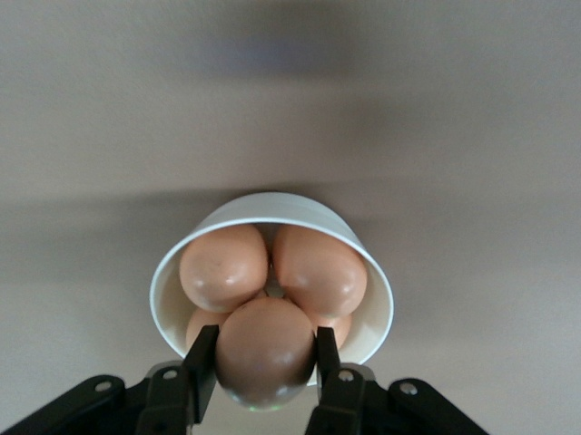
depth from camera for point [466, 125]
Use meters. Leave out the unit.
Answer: 0.17
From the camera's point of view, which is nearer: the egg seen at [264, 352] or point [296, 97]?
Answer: egg seen at [264, 352]
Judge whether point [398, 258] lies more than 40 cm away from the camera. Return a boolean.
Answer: false
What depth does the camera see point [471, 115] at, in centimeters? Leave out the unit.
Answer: 17
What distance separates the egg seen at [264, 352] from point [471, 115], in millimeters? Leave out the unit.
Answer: 147
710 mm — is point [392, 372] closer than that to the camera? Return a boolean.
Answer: true
